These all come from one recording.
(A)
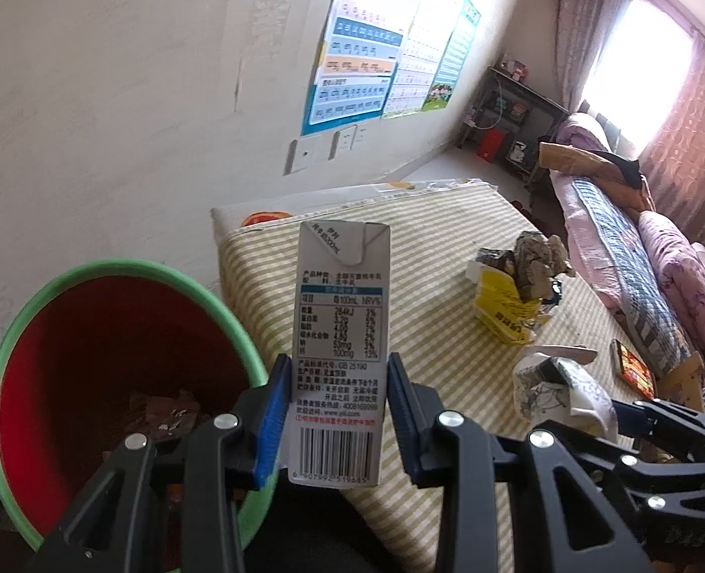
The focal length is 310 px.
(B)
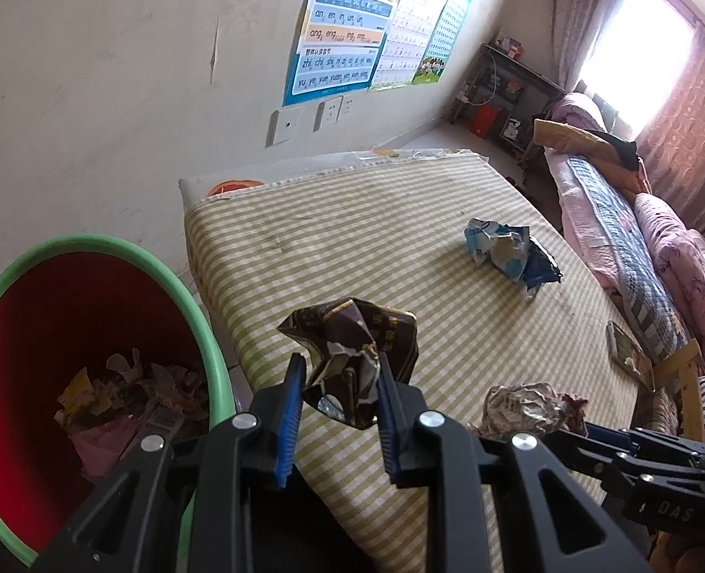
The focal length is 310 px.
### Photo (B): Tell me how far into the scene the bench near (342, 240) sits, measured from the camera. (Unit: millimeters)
290 millimeters

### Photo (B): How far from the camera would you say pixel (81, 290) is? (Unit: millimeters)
190 millimeters

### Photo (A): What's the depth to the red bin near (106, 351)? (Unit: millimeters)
236 millimeters

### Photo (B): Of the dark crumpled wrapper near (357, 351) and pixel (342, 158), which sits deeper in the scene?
pixel (342, 158)

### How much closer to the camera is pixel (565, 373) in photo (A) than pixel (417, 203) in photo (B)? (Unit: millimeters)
251 millimeters

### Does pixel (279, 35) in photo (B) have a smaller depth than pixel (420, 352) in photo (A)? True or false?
false

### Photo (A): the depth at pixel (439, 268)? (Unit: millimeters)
352 millimeters

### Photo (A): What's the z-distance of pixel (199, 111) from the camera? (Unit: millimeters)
370 millimeters

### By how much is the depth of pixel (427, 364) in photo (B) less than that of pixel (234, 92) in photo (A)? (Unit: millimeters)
164 millimeters

